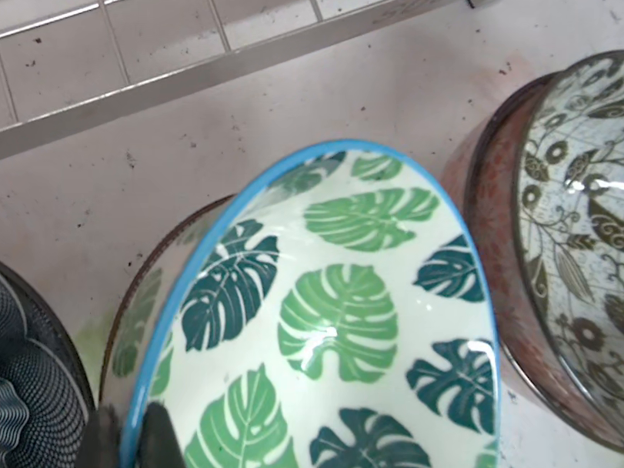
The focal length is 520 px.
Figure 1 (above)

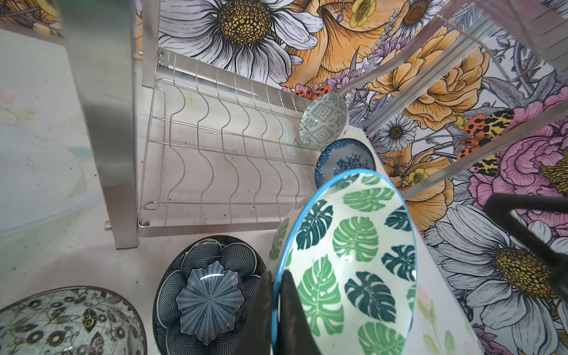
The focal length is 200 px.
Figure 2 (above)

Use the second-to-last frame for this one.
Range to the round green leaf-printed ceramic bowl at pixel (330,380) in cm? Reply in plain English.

Maybe 18.0cm.

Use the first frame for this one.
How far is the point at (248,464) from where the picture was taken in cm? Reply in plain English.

Maybe 16.3cm.

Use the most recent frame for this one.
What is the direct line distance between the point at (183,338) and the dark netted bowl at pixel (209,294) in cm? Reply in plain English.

About 4.4cm, straight-line.

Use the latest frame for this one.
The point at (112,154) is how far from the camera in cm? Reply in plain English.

I'd say 11.4cm.

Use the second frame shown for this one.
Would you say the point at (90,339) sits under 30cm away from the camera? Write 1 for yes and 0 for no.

1

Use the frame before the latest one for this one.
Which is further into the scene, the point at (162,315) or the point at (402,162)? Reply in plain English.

The point at (402,162) is deeper.

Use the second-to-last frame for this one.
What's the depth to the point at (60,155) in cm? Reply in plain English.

The camera is 18.3cm from the point at (60,155).

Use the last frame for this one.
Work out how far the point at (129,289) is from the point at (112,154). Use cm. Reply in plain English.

approx 17.3cm

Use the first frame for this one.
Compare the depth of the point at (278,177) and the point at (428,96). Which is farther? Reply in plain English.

The point at (428,96) is the farther one.

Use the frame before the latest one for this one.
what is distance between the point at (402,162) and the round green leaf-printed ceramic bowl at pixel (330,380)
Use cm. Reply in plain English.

It's about 7.3cm.

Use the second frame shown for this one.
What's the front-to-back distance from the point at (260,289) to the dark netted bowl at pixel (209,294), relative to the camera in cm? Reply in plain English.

15.3cm farther.

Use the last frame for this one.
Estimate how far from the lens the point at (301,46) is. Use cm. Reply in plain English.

About 46.0cm.

